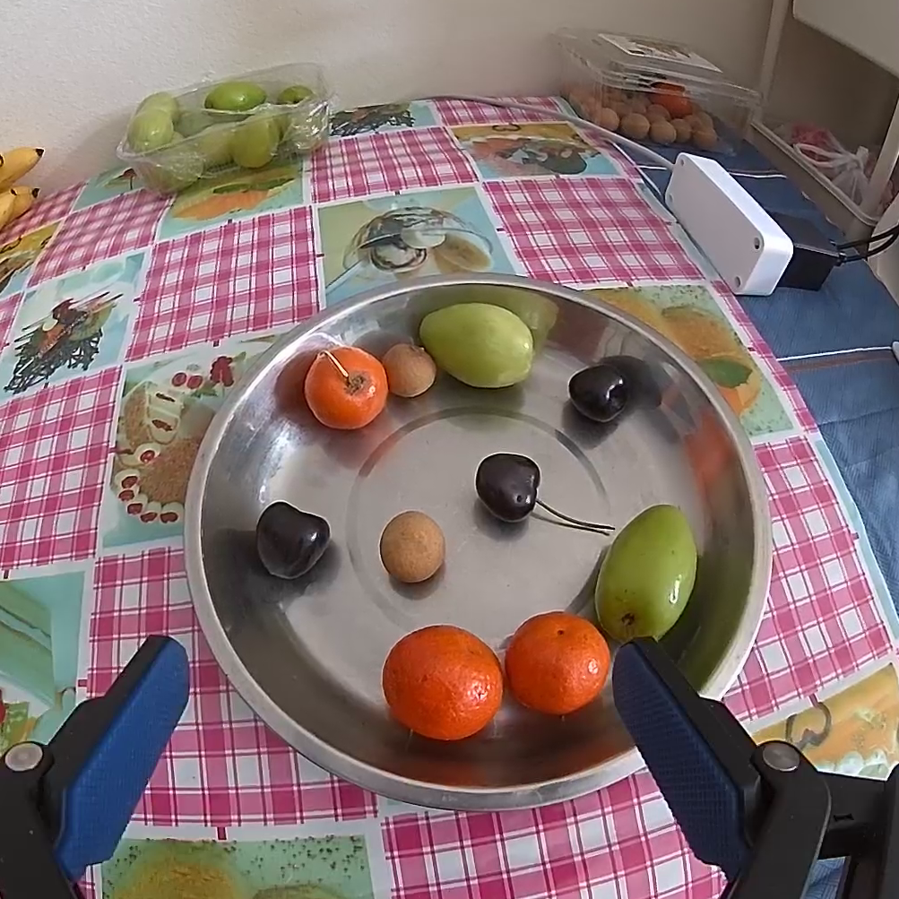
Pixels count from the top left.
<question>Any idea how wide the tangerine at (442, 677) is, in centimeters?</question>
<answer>approx. 4 cm</answer>
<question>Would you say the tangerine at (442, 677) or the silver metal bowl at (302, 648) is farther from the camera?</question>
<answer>the silver metal bowl</answer>
